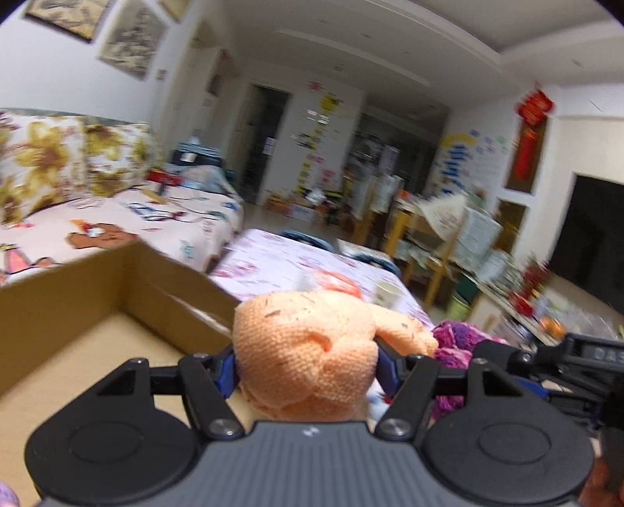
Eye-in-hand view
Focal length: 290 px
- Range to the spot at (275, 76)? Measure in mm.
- 3162 mm
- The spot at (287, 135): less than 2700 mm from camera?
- no
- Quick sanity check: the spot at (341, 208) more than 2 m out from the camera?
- yes
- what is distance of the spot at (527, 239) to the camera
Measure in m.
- 1.409 m
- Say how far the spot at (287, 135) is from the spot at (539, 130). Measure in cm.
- 293.8 cm
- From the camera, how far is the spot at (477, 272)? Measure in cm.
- 170.5 cm
